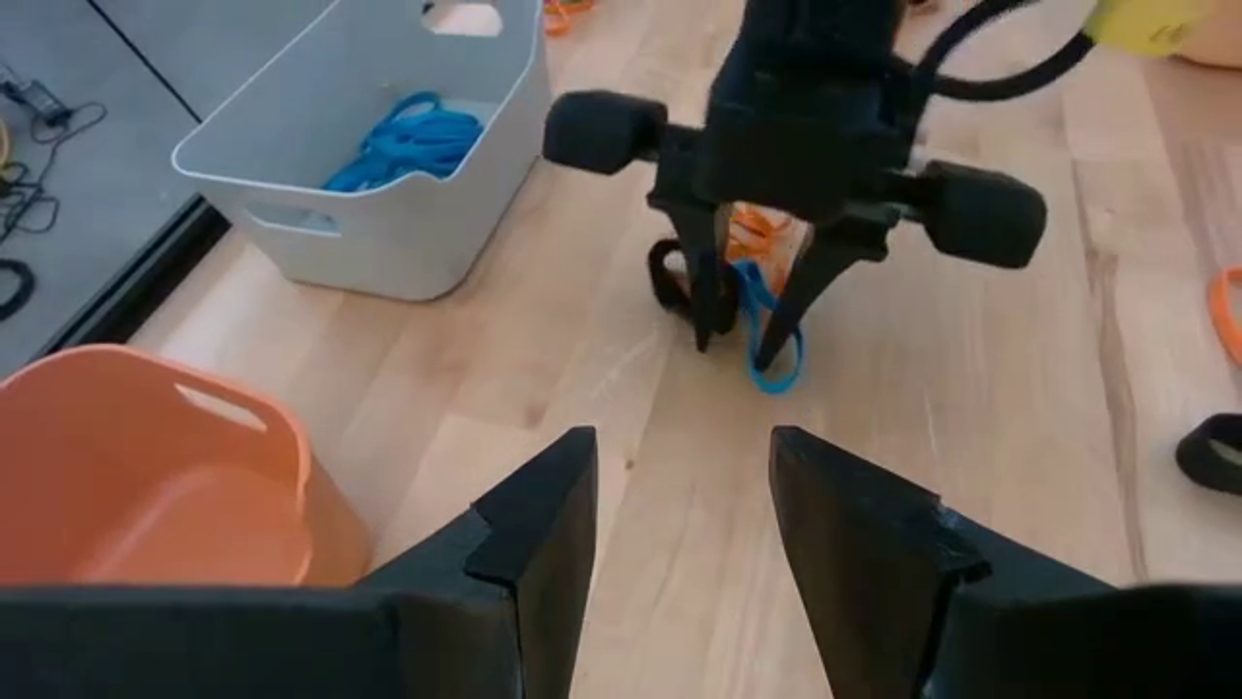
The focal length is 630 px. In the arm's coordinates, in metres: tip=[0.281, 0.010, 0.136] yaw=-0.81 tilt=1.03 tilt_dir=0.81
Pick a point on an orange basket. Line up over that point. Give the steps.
Orange basket: pixel (169, 492)
Going straight down, the gripper lands at: (691, 663)
Gap right in the picture ≈ -0.232 m
Gap up in the picture ≈ 0.074 m
Picture right, in the arm's axes = (cos(yaw), sin(yaw)) = (cos(-0.81), sin(-0.81)) = (0.689, -0.724)
Picture up, in the arm's axes = (-sin(yaw), cos(yaw)) = (0.724, 0.689)
Move = gap right × picture right + gap up × picture up = -0.232 × (0.689, -0.724) + 0.074 × (0.724, 0.689) = (-0.106, 0.219) m
New position = tip + move = (0.281, 0.010) + (-0.106, 0.219) = (0.175, 0.229) m
Length of the move = √((-0.106)² + 0.219²) = 0.243 m
Lined up before moving (within 0.02 m)? 0.243 ≥ 0.02, so no
